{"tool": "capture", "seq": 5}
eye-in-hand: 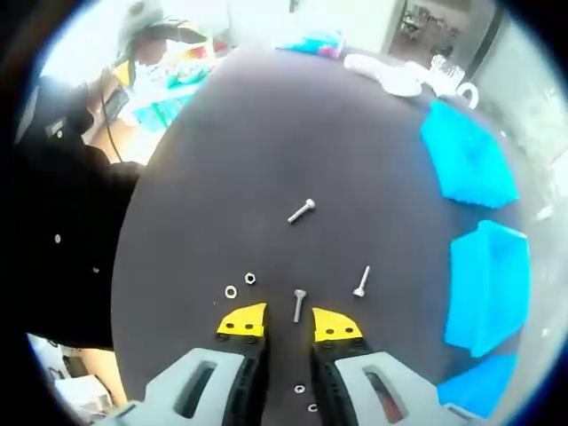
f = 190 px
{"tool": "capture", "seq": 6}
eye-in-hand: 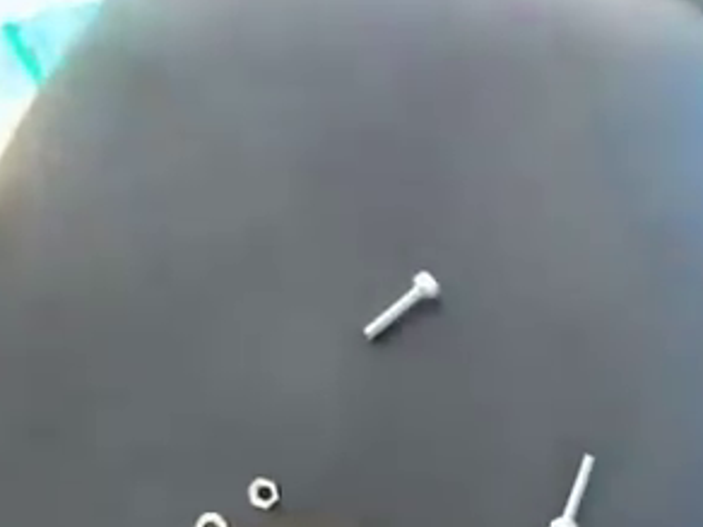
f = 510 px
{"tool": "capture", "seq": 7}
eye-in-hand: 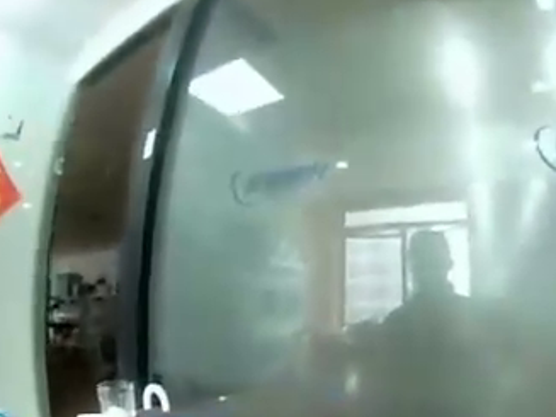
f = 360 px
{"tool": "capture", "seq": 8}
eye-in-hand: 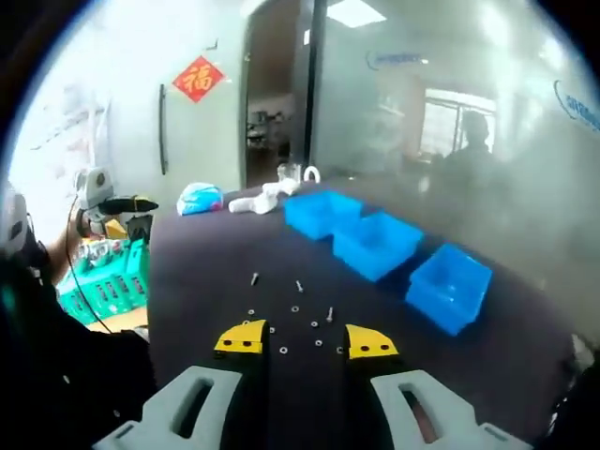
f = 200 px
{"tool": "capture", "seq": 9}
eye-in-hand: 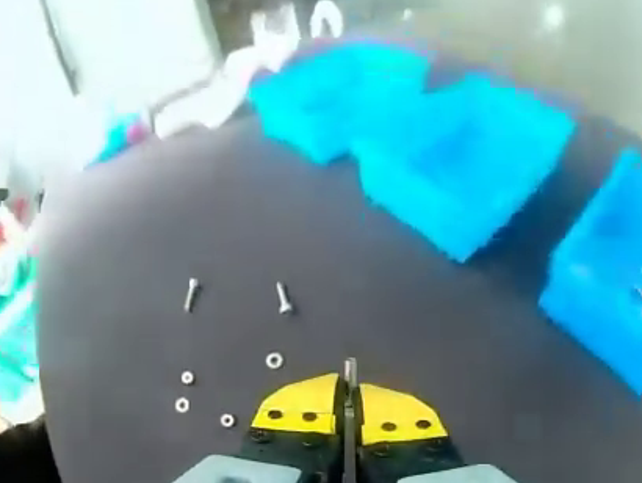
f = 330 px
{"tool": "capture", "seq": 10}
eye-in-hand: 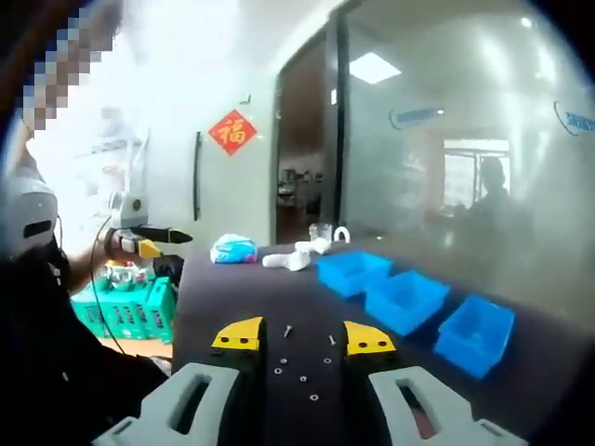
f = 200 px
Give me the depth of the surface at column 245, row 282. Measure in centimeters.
roughly 45.5 centimeters
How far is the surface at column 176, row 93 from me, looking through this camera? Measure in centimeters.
roughly 117.4 centimeters
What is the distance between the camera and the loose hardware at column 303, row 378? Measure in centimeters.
roughly 19.8 centimeters
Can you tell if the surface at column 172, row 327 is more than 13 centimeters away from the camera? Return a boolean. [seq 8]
true
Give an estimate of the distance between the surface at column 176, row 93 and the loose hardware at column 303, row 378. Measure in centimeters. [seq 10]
roughly 212.5 centimeters
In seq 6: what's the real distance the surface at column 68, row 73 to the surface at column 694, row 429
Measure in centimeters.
roughly 30.1 centimeters
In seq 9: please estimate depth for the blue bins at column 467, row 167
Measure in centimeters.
roughly 26.7 centimeters
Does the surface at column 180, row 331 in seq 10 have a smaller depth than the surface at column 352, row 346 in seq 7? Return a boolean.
true
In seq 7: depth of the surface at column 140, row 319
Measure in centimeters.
roughly 88.0 centimeters
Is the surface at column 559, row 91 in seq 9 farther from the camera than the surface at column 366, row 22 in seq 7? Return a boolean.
false
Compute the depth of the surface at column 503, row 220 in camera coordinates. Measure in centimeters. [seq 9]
roughly 20.3 centimeters
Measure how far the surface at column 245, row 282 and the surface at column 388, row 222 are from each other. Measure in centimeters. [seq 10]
roughly 54.9 centimeters
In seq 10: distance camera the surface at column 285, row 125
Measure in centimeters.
roughly 154.8 centimeters
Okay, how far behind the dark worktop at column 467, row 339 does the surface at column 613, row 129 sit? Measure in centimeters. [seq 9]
roughly 9.7 centimeters
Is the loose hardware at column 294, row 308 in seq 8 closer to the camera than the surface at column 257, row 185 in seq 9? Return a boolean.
true
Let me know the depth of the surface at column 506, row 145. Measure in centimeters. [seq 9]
roughly 27.0 centimeters
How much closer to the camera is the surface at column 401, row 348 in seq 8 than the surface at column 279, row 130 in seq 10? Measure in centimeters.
143.6 centimeters
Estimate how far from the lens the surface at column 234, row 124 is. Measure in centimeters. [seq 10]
roughly 147.7 centimeters
